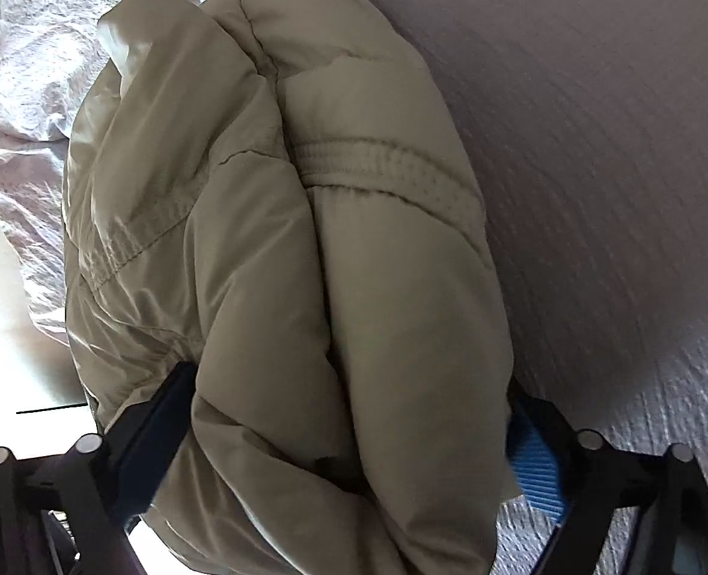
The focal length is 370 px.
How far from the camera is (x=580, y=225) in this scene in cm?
8.4

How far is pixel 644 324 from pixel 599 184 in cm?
3.8

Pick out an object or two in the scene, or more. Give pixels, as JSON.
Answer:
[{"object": "folded puffer jacket", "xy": [293, 246]}]

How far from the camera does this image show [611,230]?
0.256 feet

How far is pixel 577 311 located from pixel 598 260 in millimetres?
16

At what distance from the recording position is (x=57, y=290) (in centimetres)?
49.0

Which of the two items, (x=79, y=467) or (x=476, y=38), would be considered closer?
(x=79, y=467)

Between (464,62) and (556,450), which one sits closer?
(556,450)

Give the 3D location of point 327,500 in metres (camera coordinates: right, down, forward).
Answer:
(-0.005, 0.049, 0.074)

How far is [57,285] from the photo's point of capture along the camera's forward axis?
483 millimetres

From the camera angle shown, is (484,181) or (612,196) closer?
(612,196)

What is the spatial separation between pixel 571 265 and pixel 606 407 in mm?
42

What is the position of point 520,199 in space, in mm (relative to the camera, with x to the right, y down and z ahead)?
(48, -25, 98)

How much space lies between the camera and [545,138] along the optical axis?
8.8 cm

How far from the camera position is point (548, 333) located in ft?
0.32

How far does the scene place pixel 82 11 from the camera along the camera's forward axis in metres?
0.19

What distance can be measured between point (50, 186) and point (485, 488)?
55.8 centimetres

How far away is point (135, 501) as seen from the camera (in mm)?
63
